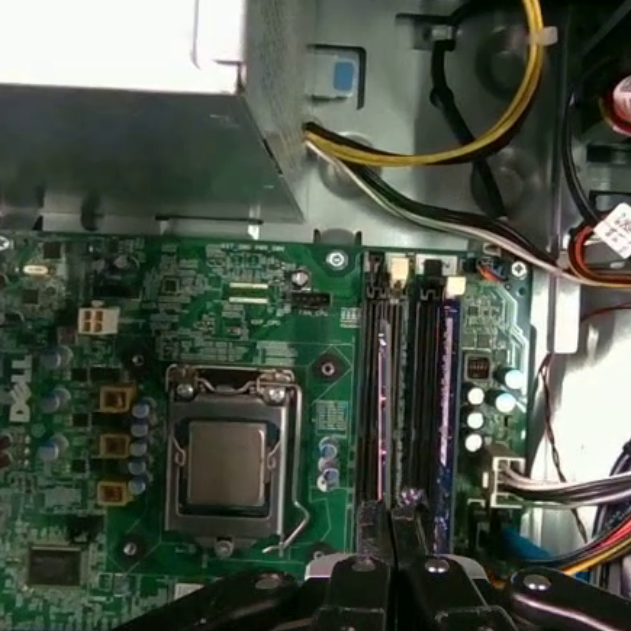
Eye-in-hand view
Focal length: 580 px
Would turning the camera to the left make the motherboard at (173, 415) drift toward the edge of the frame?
No.

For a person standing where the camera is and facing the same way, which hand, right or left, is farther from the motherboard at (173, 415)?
Right.

